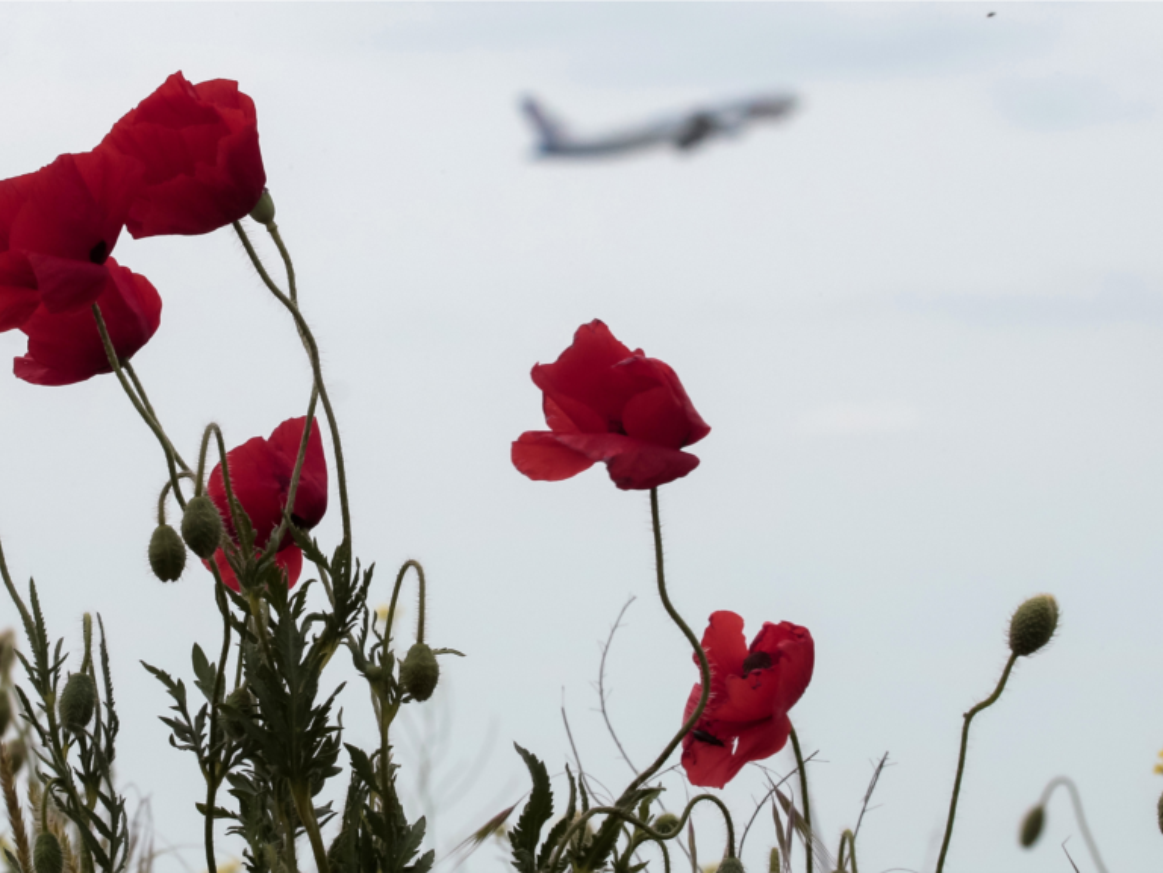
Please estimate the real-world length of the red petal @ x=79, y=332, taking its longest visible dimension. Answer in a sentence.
It's about 6.3 centimetres long.
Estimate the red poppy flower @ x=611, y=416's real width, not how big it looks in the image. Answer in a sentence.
I'd estimate 5.9 centimetres.
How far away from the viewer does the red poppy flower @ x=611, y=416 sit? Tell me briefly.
Approximately 81.2 centimetres.
